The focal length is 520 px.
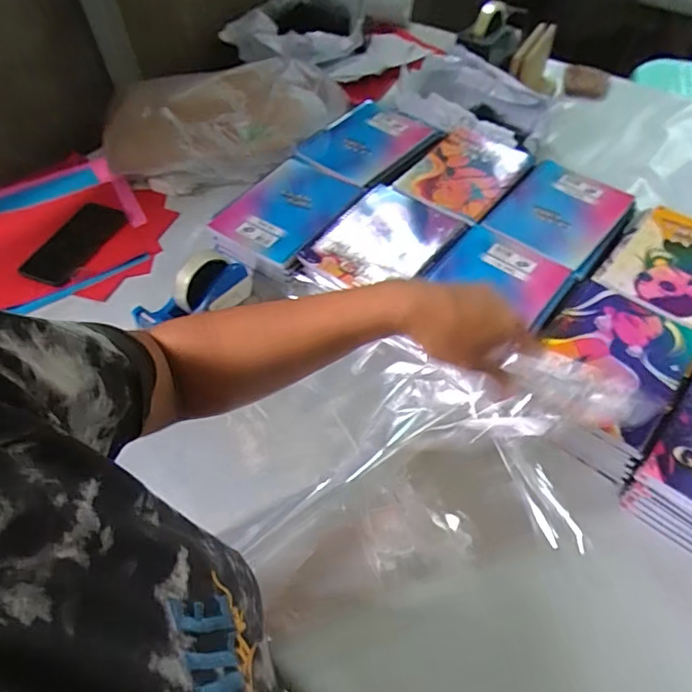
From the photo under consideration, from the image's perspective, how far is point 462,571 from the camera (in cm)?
53.4

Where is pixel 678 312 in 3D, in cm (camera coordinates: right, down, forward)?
(41.5, -4.2, 64.3)

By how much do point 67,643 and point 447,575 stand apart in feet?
1.393

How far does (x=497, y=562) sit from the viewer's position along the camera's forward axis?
1.759 ft

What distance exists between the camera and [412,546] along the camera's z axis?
0.546 m

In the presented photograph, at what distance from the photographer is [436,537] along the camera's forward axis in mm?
551

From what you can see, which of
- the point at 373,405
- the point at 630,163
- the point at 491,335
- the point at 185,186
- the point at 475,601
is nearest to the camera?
the point at 491,335

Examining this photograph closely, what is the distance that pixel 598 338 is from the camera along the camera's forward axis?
61.9 centimetres

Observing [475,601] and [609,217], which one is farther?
[609,217]

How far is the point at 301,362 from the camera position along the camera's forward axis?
38.9 centimetres

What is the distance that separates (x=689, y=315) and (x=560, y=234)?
7.71 inches

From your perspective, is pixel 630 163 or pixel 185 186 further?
pixel 630 163

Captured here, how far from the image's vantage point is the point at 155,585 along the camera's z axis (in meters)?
0.243

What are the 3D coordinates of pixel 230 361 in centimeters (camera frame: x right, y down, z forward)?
(-8.6, 1.2, 38.7)

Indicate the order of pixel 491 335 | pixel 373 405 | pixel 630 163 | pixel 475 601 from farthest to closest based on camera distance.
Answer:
pixel 630 163 → pixel 373 405 → pixel 475 601 → pixel 491 335

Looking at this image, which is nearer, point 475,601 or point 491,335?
point 491,335

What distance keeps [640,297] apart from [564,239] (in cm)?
13.3

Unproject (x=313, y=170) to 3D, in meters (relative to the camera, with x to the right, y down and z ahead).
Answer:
(-0.052, -0.280, 0.820)

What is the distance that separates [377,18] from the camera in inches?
46.78

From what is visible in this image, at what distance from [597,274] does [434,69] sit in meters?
0.547

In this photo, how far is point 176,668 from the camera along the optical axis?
0.220 m

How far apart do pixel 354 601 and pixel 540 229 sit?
55.2 centimetres

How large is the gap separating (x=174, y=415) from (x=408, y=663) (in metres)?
0.310
